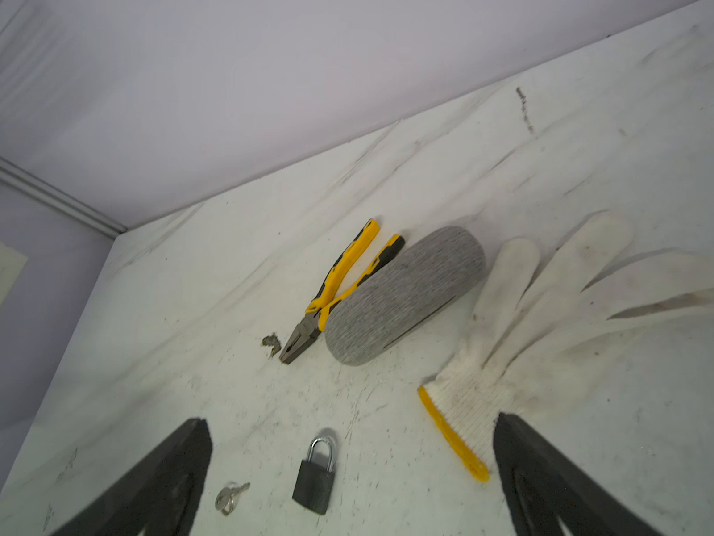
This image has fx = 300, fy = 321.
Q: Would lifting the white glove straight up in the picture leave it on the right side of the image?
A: yes
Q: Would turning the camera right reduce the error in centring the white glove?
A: yes
